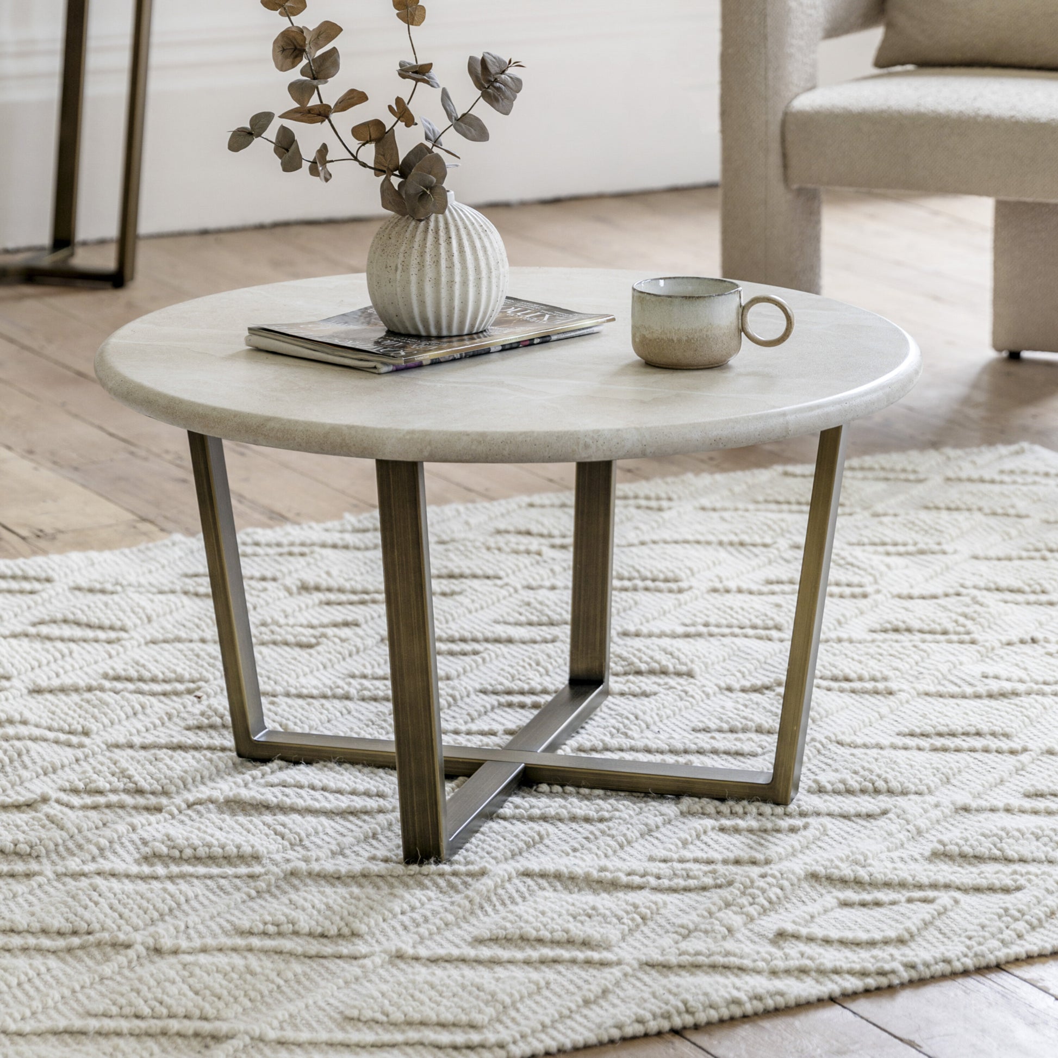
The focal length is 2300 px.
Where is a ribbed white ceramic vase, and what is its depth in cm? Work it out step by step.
Position in the image: (438, 273)
Opposite edges: (367, 286), (506, 259)
Size in the image = √((506 - 367)² + (286 - 259)²) = 142 px
Physical size ≈ 12.1 cm
Depth = focal length · physical size / size in the image = 2300 · 12.1 / 142 = 196.0 cm
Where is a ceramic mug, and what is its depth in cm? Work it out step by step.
Position in the image: (695, 322)
Opposite edges: (632, 322), (792, 319)
Size in the image = √((792 - 632)² + (322 - 319)²) = 160 px
Physical size ≈ 13.4 cm
Depth = focal length · physical size / size in the image = 2300 · 13.4 / 160 = 192.6 cm
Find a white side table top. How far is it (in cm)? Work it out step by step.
Position in the image: (502, 383)
Opposite edges: (101, 377), (914, 377)
Size in the image = 914 - 101 = 813 px
Physical size ≈ 66.0 cm
Depth = focal length · physical size / size in the image = 2300 · 66.0 / 813 = 186.7 cm
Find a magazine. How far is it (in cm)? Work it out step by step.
Position in the image: (418, 352)
Opposite edges: (247, 342), (611, 319)
Size in the image = √((611 - 247)² + (342 - 319)²) = 365 px
Physical size ≈ 31.3 cm
Depth = focal length · physical size / size in the image = 2300 · 31.3 / 365 = 197.2 cm
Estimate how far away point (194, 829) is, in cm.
205.1
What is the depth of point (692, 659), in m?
2.392
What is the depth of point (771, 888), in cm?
195.0
